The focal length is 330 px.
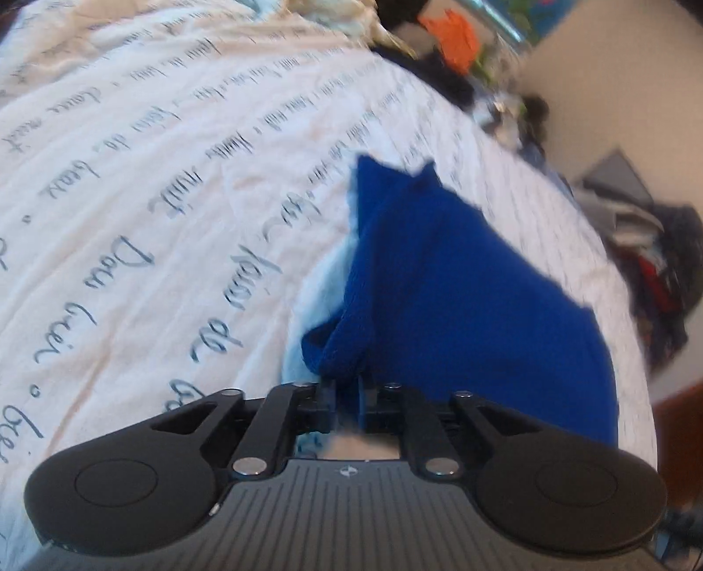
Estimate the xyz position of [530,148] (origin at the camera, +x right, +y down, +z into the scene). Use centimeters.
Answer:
(64.0, -52.2, 94.0)

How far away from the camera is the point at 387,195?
25.0cm

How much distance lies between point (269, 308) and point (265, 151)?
0.430 ft

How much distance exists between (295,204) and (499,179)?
0.445m

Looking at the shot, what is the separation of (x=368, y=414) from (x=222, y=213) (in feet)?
0.480

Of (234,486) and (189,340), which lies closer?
(234,486)

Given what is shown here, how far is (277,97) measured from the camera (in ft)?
0.909

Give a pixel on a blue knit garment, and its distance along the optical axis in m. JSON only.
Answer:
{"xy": [461, 298], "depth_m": 0.237}

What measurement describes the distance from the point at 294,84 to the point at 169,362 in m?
0.320

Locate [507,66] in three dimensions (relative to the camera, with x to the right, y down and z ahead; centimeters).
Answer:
(116.0, -168.3, 174.5)

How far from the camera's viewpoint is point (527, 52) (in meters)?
1.767

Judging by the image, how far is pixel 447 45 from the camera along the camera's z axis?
1083 mm

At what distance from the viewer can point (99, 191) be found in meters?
0.142

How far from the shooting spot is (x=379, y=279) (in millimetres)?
205

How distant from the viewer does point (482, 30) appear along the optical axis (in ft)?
5.283

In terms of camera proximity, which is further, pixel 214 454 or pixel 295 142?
pixel 295 142

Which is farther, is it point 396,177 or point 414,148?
point 414,148

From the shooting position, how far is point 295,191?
0.223 metres
